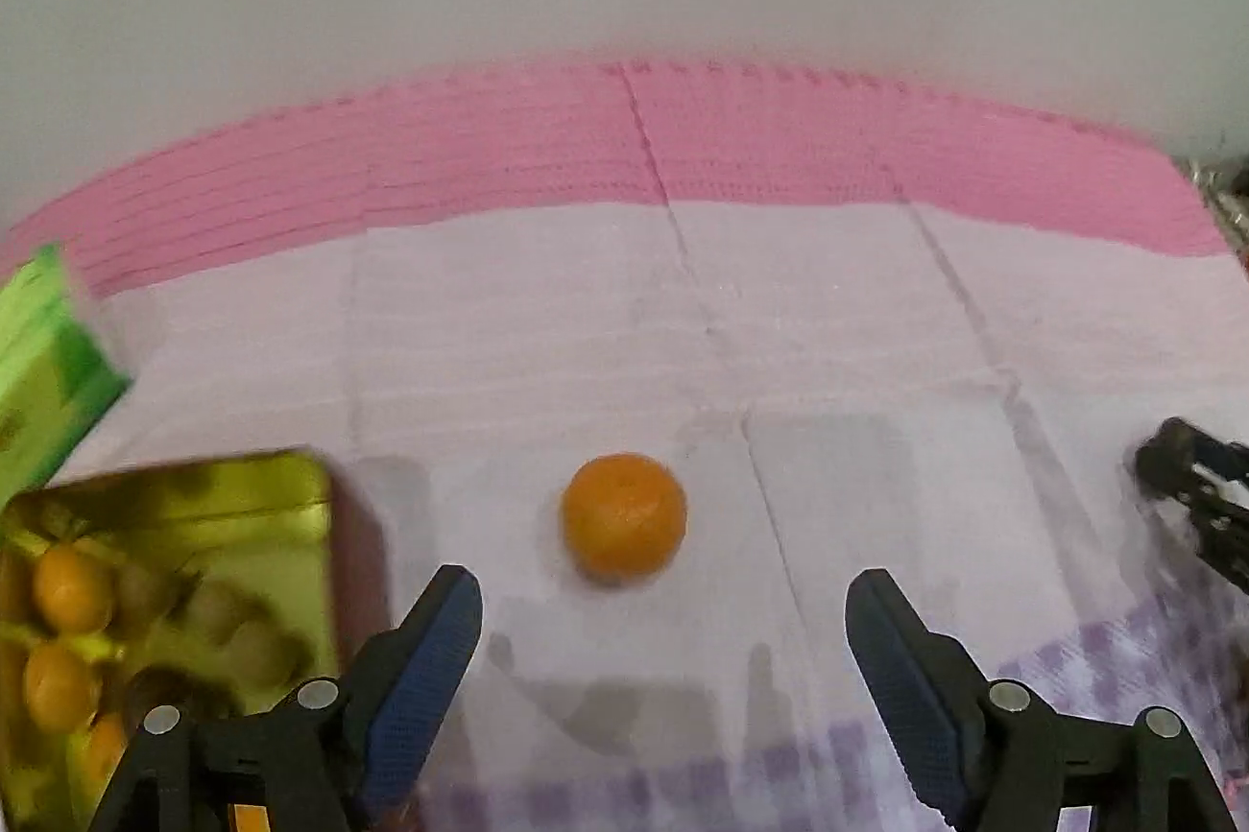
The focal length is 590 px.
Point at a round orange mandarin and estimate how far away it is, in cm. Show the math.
Position in the image: (624, 518)
Opposite edges: (558, 524), (687, 513)
Size in pixels = √((687 − 558)² + (524 − 513)²) = 129 px
Actual size ≈ 4.0 cm
Depth = focal length × actual size ÷ size in pixels = 590 × 4.0 ÷ 129 = 18.3 cm
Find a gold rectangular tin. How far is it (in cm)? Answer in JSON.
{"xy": [180, 487], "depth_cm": 14.9}
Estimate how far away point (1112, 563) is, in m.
0.211
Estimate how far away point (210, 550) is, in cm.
17.3
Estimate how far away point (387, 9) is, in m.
0.269
